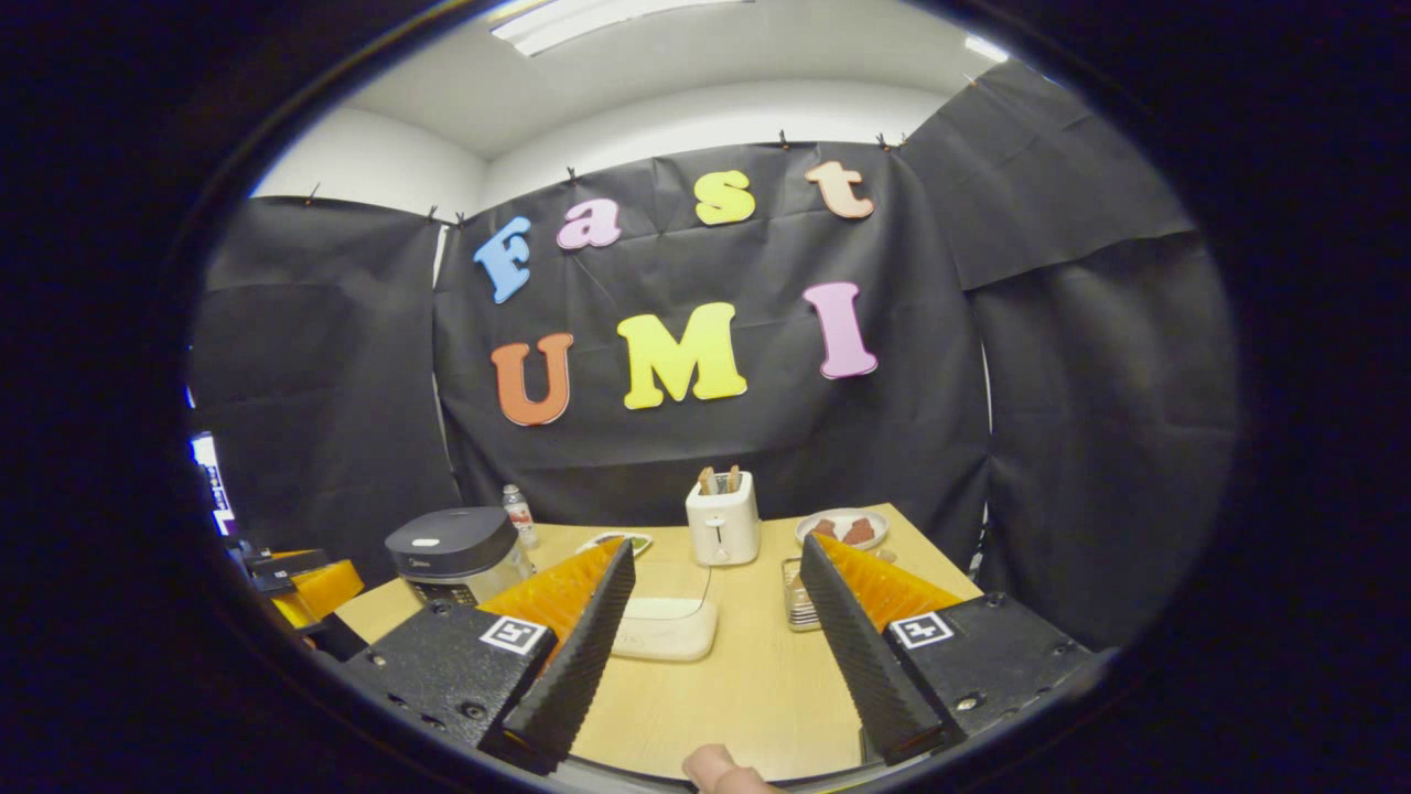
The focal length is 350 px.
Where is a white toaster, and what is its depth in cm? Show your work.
Location: (722, 514)
Edges: (689, 526), (758, 515)
Size in the image = sqrt((758 - 689)^2 + (526 - 515)^2) = 70 px
True size: about 13.3 cm
Distance = focal length * true size / size in the image = 350 * 13.3 / 70 = 66.5 cm
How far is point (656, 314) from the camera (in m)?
0.993
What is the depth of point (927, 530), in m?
0.884
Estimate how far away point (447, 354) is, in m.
0.974
